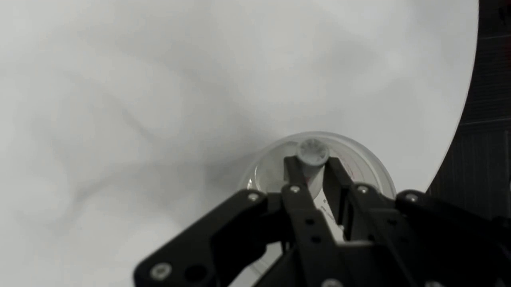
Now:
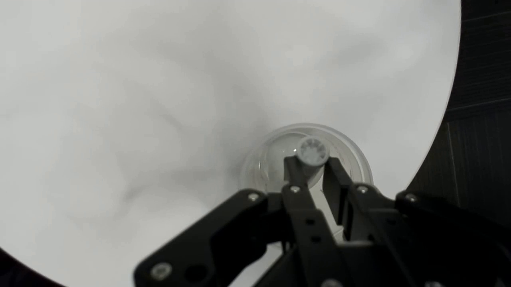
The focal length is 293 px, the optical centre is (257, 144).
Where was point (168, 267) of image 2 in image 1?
on the gripper
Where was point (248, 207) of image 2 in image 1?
on the gripper
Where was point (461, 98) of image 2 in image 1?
hidden
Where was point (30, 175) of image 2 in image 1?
out of view
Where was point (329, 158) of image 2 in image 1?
on the gripper
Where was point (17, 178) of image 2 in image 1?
out of view
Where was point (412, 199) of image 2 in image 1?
on the gripper
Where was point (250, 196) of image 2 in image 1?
on the gripper
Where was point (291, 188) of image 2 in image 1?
on the gripper
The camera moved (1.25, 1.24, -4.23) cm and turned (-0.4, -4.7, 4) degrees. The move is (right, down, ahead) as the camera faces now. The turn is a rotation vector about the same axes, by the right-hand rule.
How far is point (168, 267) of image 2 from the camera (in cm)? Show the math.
In image 1: it moves with the camera, so can't triangulate
Depth ≈ 8.4 cm
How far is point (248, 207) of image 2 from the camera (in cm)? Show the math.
In image 1: it moves with the camera, so can't triangulate
Depth ≈ 11.2 cm
